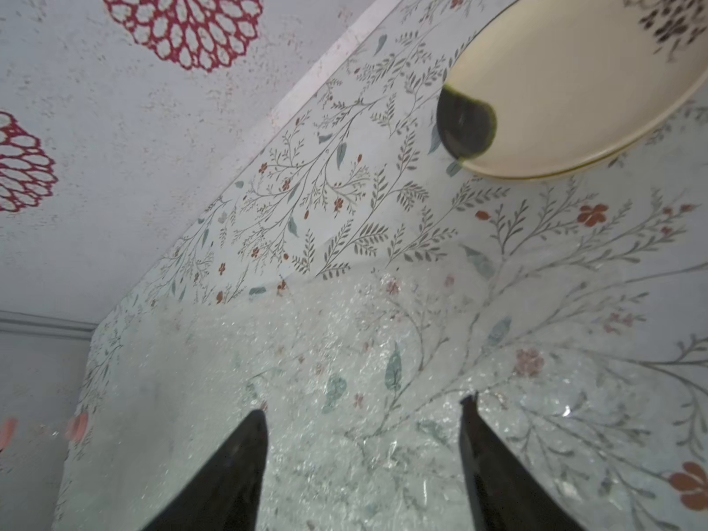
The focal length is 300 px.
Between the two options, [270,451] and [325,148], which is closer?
[270,451]

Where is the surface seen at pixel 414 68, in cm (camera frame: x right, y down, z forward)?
(6.4, -19.0, 30.1)

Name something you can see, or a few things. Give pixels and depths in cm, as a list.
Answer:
- plates [585,92]: 19.0 cm

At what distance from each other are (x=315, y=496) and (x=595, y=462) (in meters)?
0.19

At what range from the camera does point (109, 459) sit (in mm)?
473

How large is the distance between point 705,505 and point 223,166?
587 mm

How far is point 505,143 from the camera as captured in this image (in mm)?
213

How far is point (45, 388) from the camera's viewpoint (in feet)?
2.17

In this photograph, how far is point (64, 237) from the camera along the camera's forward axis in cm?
54.7

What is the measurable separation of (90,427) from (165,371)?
26.6cm

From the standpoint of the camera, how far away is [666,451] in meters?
0.13

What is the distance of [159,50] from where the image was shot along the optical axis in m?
0.37

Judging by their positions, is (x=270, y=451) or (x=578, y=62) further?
(x=270, y=451)

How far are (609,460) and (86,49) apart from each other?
587 mm

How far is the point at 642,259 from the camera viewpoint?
0.503 ft

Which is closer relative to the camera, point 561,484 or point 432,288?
point 561,484

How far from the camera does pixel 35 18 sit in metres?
0.33

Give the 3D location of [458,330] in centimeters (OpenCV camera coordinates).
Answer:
(7.3, 4.1, 20.3)
